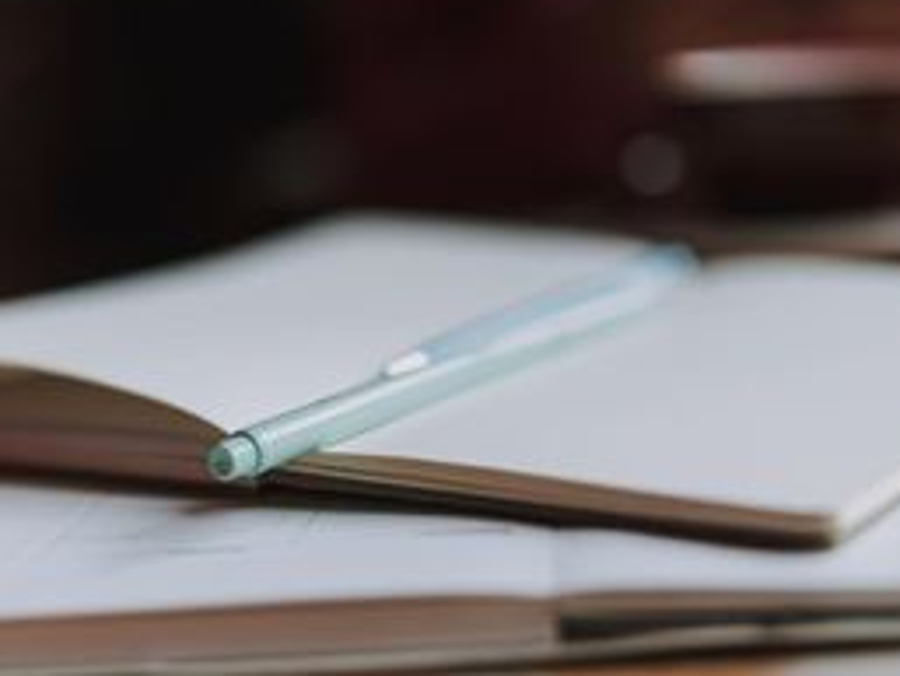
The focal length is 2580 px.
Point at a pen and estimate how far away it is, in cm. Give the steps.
Position in the image: (457, 362)
Opposite edges: (211, 471), (691, 257)
Size in the image = √((691 − 211)² + (471 − 257)²) = 526 px
Real size ≈ 10.5 cm
Distance from the camera = focal length × real size / size in the image = 2580 × 10.5 / 526 = 51.5 cm
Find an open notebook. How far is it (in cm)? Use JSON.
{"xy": [527, 439], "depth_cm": 47.8}
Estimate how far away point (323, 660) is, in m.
0.427
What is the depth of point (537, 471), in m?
0.458
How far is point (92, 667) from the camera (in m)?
0.428
